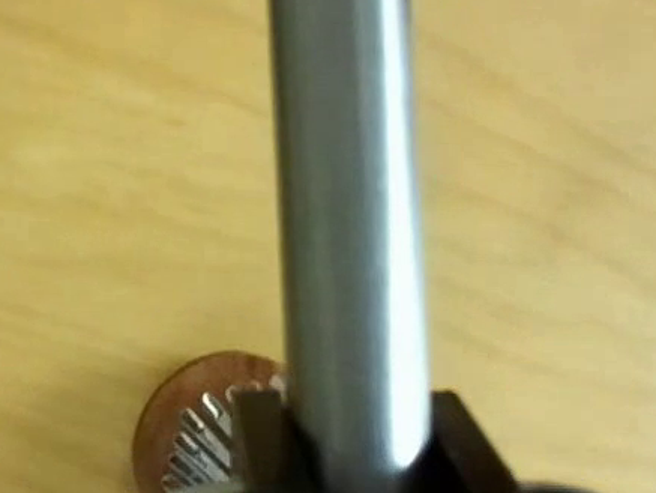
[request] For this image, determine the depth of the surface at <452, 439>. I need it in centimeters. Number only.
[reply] 15.2
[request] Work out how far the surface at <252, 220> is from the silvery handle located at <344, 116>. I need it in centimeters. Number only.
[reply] 15.6
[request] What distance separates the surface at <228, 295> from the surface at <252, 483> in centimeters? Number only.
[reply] 15.6
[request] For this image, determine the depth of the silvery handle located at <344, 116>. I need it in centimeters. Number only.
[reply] 14.6
